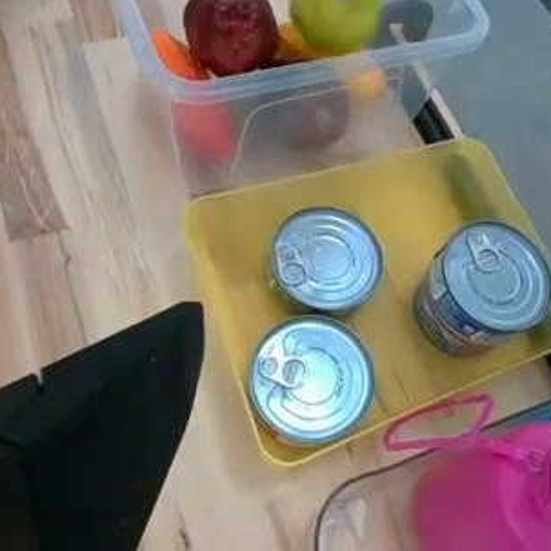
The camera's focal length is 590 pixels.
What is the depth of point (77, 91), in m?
0.50
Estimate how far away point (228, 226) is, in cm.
45.4
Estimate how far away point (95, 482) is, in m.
0.07
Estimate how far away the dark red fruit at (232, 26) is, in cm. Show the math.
Physical span ~ 7.0 cm
Endpoints: (186, 38), (273, 16)
Span in pixels = sqrt((273 - 186)**2 + (38 - 16)**2) = 90 px
Distance = focal length * physical span / span in pixels = 590 * 7.0 / 90 = 45.9 cm
